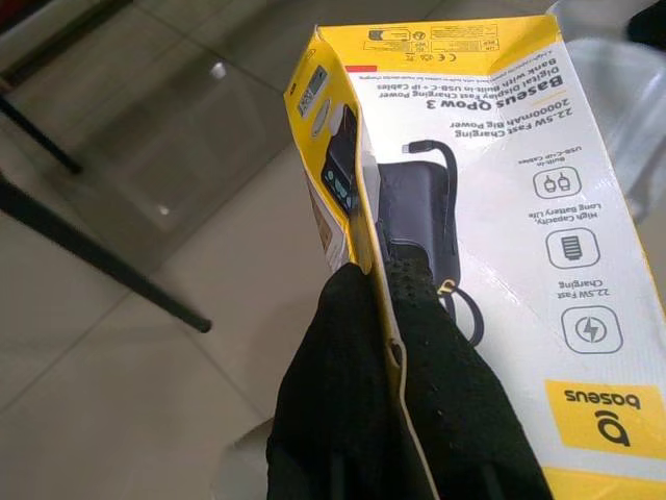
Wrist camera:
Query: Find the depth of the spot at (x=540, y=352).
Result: 10.2 cm
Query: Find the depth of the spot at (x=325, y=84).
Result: 13.5 cm
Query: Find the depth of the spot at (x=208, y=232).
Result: 88.4 cm
